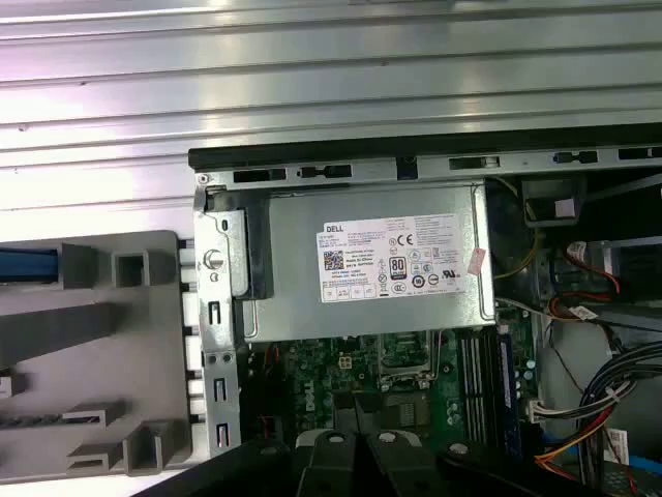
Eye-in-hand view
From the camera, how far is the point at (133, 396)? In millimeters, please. 362
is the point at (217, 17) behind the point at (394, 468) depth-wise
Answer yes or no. Yes
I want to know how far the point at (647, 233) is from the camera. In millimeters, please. 253
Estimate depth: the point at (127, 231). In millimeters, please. 373
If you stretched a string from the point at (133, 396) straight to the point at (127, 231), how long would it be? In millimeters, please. 148
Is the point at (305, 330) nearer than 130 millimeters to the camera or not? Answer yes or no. No
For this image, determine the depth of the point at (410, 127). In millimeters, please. 383
